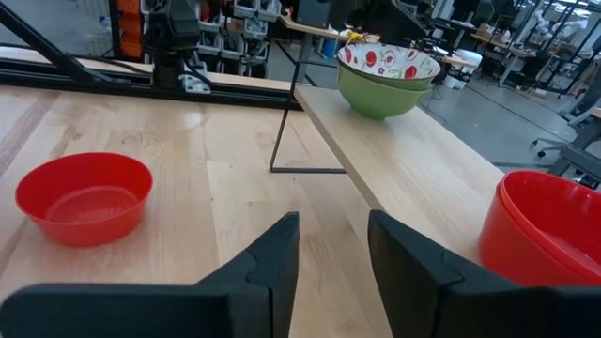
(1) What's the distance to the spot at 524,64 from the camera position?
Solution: 460 centimetres
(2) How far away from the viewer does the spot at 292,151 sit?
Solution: 56 centimetres
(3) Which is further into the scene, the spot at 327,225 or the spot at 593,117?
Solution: The spot at 593,117
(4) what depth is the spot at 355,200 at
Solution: 48 centimetres
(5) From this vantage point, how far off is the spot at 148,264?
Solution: 31 centimetres
